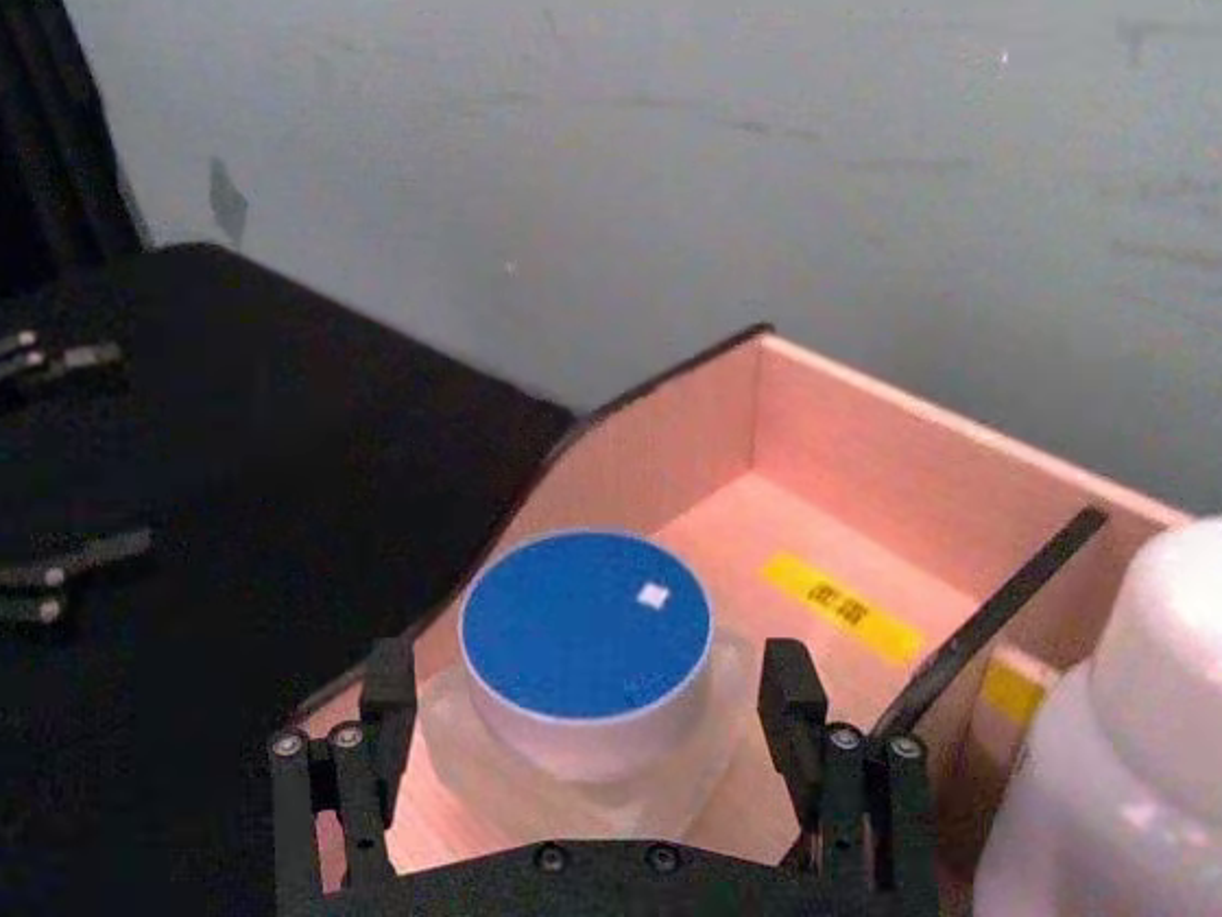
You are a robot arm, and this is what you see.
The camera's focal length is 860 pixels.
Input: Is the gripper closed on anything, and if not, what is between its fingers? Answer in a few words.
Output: Not closed; a blue-topped container is between them
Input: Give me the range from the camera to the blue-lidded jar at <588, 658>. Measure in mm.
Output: approx. 149 millimeters
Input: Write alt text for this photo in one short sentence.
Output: A robot gripper is open around a round container with a blue top, near a wooden box and a white bottle-like object.
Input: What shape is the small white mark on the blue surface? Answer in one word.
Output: Square
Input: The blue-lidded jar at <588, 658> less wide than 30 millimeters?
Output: nope
